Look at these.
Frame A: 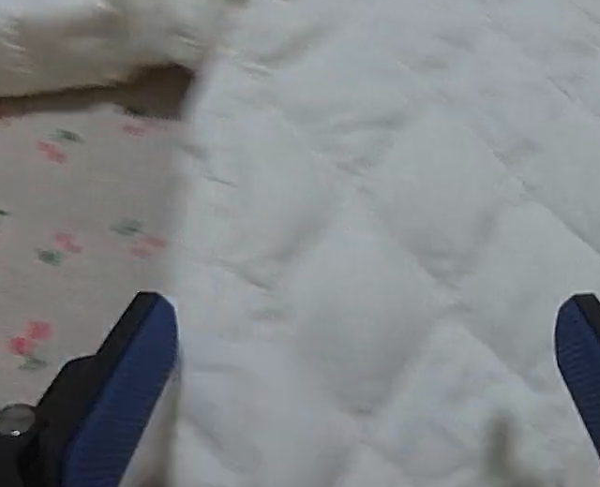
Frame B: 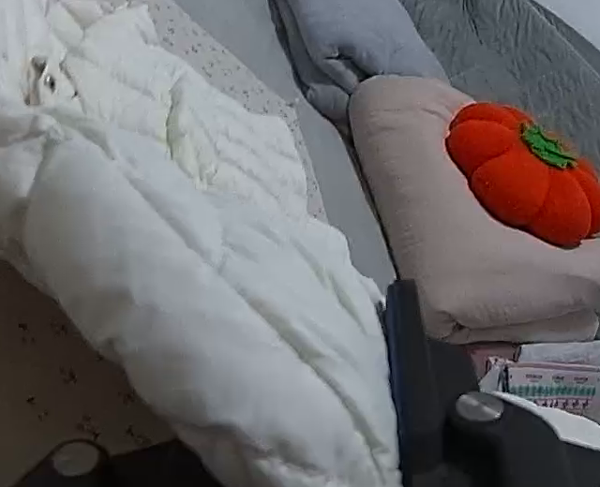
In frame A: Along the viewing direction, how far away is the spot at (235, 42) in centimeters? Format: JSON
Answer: {"value_cm": 18.4}
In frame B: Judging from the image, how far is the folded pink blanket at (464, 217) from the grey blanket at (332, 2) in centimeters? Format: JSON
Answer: {"value_cm": 58.1}
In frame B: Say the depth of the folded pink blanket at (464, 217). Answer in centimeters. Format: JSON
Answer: {"value_cm": 93.2}
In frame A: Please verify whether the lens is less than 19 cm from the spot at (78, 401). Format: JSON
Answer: {"value": true}
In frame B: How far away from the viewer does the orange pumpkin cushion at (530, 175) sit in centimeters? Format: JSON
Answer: {"value_cm": 97.4}
